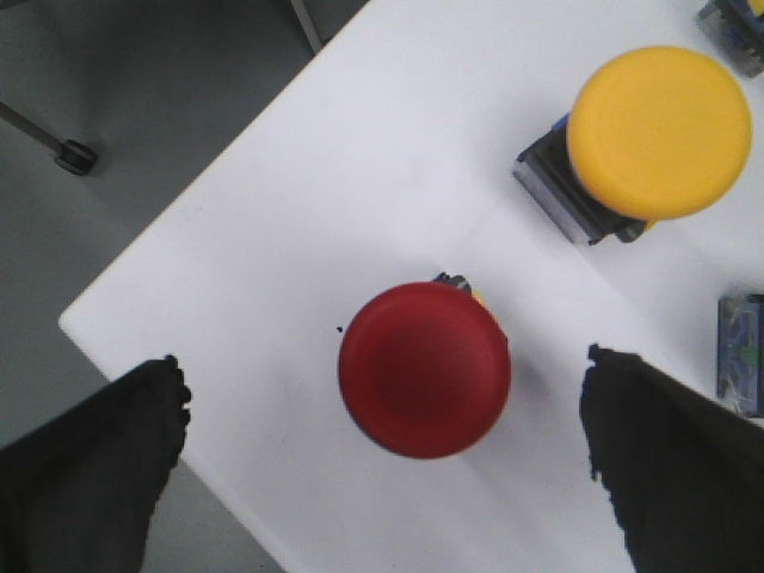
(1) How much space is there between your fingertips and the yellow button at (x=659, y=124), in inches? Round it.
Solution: 3 in
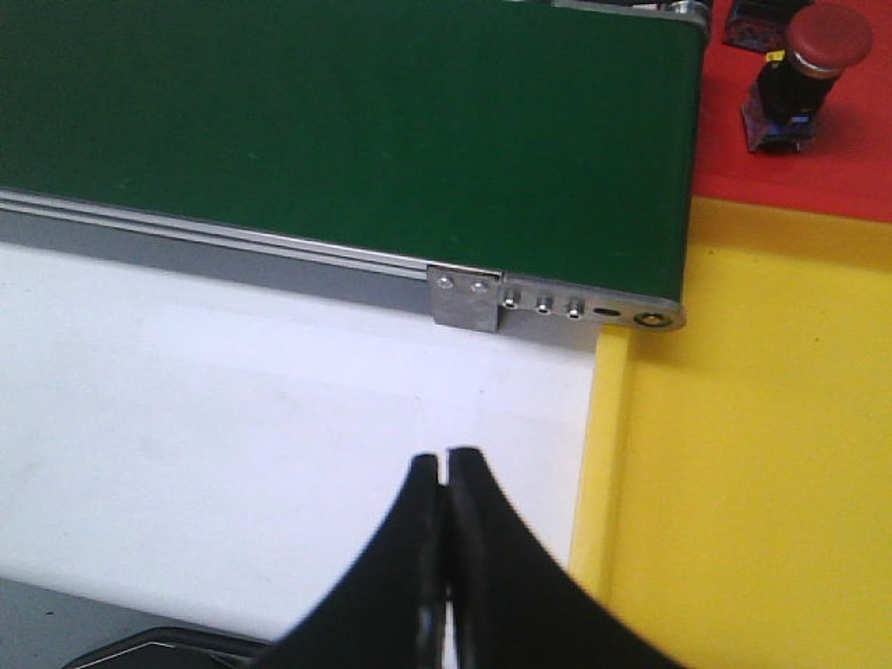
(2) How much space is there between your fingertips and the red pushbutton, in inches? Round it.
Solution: 12 in
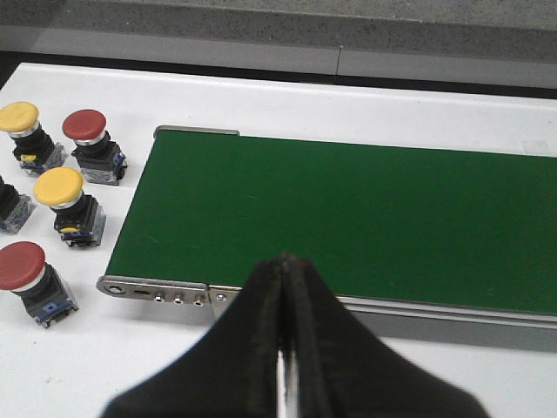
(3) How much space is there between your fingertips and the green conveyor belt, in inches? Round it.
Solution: 10 in
